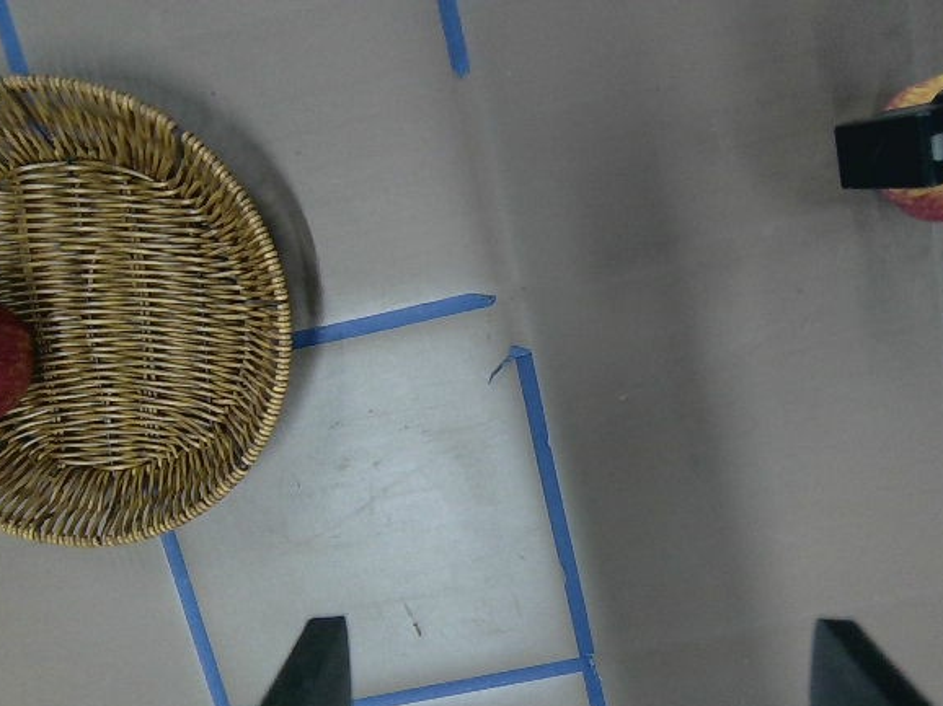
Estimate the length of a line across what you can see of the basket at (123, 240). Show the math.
True size ≈ 23.0 cm
Edge pixels: (132, 98), (132, 540)
Size in the image = 540 − 98 = 442 px
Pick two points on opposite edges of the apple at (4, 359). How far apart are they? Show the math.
True size ≈ 5.5 cm
Edge pixels: (4, 308), (4, 413)
Size in the image = 413 − 308 = 105 px
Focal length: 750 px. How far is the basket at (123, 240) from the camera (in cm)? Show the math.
Depth = focal length × true size ÷ size in the image = 750 × 23.0 ÷ 442 = 39.0 cm
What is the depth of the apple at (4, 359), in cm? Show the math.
Depth = focal length × true size ÷ size in the image = 750 × 5.5 ÷ 105 = 39.3 cm
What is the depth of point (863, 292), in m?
0.421
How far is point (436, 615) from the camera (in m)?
0.460
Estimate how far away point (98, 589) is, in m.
0.459
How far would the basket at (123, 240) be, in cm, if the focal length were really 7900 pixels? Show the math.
Depth = focal length × true size ÷ size in the image = 7900 × 23.0 ÷ 442 = 411.1 cm
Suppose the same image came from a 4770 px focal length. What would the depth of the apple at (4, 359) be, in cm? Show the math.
Depth = focal length × true size ÷ size in the image = 4770 × 5.5 ÷ 105 = 249.9 cm
